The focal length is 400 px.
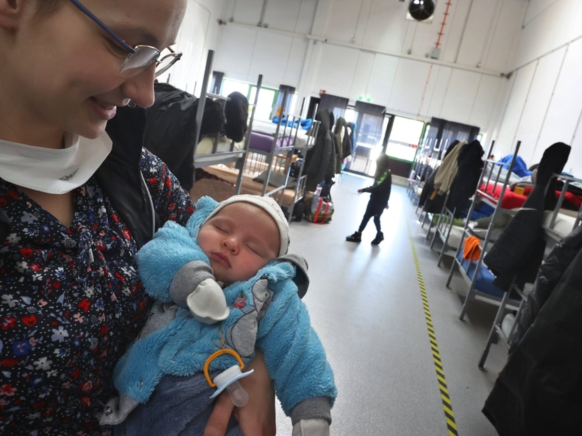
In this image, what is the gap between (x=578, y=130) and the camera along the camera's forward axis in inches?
268

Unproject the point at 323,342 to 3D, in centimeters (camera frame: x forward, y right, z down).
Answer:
(318, 26, 99)

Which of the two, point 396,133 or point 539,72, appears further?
point 396,133

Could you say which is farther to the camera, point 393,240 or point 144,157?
point 393,240

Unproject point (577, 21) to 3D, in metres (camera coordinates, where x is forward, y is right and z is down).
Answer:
(7.91, 5.99, -4.11)

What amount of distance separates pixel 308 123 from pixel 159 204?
6.61 meters

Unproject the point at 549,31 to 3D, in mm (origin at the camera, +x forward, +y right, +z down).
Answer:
(9683, 6560, -4754)

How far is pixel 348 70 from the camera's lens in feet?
46.2

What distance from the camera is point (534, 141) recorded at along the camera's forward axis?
923cm

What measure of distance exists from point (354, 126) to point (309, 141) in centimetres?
532

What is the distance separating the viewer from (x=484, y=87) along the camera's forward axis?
43.2 ft

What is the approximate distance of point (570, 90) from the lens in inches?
297

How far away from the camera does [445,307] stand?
439 centimetres

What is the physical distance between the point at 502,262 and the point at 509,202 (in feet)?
3.32

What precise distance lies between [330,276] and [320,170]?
2437 mm

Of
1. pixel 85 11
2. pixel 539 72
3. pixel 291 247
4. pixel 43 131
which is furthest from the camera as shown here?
pixel 539 72

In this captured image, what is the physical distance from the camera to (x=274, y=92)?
593 inches

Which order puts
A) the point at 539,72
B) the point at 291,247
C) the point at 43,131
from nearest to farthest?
the point at 43,131, the point at 291,247, the point at 539,72

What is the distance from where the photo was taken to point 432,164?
371 inches

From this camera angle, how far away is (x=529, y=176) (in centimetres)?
536

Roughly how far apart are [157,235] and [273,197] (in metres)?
5.13

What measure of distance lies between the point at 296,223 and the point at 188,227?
5245mm

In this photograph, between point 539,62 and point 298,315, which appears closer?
point 298,315
